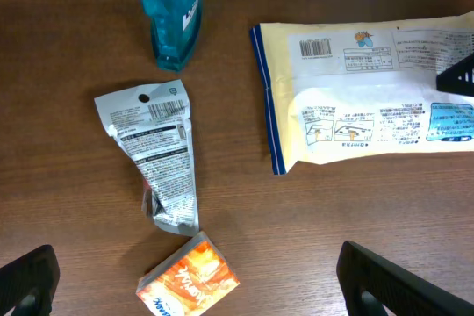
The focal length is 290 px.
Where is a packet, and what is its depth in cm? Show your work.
Location: (355, 104)
Edge pixels: (365, 23), (373, 154)
Span in the image = √((373 - 365)² + (154 - 23)²) = 131 px
True span ≈ 11.6 cm
Depth = focal length · true span / span in the image = 290 · 11.6 / 131 = 25.7 cm
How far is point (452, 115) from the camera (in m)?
0.248
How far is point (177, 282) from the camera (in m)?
0.234
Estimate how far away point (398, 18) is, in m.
0.279
